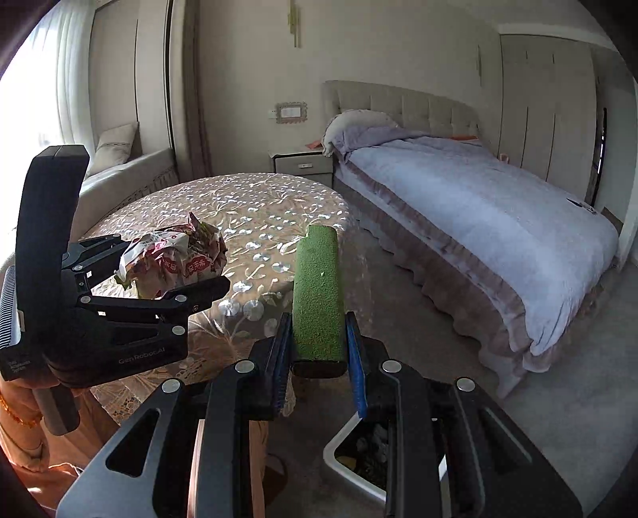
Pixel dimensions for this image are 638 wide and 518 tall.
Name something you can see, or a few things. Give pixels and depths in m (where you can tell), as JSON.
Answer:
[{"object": "green textured box", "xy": [319, 295], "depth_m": 0.116}, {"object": "white-rimmed bin", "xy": [339, 458]}]

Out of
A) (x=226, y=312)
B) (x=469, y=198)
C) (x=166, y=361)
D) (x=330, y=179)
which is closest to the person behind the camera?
(x=166, y=361)

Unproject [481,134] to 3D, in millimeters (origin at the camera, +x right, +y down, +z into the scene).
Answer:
(1971, -1537, 2190)

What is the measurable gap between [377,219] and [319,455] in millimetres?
1187

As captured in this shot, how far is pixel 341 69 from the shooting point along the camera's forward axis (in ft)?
5.51

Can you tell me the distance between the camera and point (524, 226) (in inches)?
20.87

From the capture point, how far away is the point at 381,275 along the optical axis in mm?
1174

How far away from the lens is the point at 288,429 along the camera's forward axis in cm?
57.7

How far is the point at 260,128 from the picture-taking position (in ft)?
6.00

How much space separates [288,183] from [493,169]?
1473 mm

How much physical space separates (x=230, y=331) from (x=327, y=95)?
209.6cm

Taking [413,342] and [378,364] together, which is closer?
[378,364]

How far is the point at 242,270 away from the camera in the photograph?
320 mm

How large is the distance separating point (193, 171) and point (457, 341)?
72.02 inches

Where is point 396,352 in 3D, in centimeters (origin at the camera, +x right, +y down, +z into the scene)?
(28.0, 32.1, 80.1)

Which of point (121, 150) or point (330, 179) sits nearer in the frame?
point (121, 150)

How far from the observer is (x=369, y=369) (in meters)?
0.07

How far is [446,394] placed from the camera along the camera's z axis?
6.3 cm
